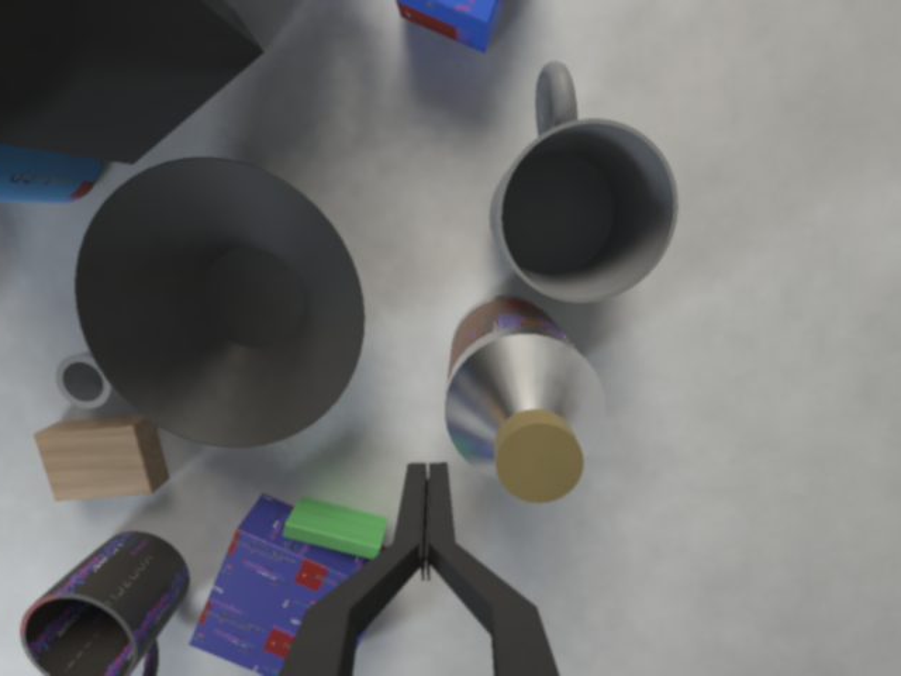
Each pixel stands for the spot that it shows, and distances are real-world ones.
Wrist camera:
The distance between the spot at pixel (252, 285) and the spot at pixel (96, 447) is 151 mm.
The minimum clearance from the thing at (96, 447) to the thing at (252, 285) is 42 mm.
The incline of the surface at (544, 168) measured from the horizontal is 0°.
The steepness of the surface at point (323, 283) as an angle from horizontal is 43°.
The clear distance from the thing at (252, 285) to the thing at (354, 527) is 63 mm.
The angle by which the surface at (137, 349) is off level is 44°.
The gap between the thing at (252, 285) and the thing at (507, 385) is 49 mm.
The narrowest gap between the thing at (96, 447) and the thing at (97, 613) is 39 mm.
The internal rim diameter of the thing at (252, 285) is 161 mm.
